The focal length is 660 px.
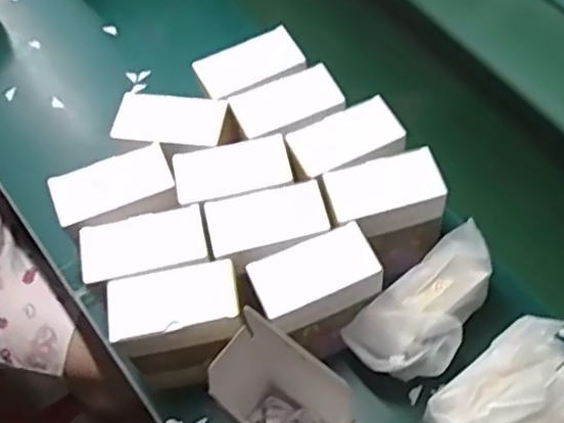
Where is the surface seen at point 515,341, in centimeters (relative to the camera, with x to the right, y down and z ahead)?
(23.4, 13.1, 63.3)

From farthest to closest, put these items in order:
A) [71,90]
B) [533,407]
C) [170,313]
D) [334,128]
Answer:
[71,90] > [334,128] > [170,313] > [533,407]

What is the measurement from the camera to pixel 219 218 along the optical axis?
695 mm

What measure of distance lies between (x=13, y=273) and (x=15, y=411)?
51.5 cm

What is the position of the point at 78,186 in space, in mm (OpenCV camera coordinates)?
(-208, -25, 720)

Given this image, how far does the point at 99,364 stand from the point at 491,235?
1.974ft

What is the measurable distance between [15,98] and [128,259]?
0.472 meters

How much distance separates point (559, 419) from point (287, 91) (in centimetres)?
45.4

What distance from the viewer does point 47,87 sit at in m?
1.020

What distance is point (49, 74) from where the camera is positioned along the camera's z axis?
3.354 feet

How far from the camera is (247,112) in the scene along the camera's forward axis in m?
0.760

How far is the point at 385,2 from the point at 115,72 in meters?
0.453

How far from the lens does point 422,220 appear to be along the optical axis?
70.6cm

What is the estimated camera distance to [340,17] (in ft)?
3.702

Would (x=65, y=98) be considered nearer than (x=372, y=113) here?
No

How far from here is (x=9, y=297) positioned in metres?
1.000

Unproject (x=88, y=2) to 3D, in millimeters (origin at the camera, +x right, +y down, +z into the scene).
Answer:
(-307, -336, 1137)

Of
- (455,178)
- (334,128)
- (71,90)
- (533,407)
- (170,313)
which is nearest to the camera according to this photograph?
(533,407)

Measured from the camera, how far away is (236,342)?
586mm

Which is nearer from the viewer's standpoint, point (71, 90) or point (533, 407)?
point (533, 407)

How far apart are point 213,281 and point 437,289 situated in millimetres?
233

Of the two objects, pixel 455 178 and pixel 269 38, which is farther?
pixel 455 178

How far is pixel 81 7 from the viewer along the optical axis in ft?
3.672
